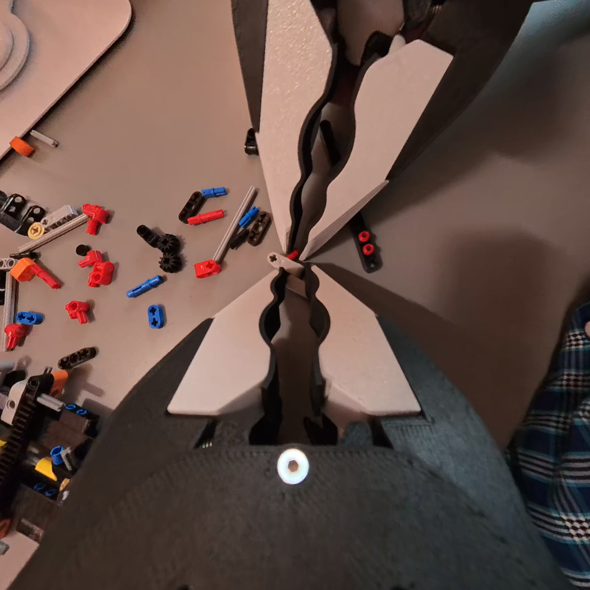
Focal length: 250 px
the surface at (317, 66) camera distance: 88 millimeters
camera depth of the surface at (206, 129): 178 millimeters
camera-to-surface at (421, 425) distance: 60 millimeters
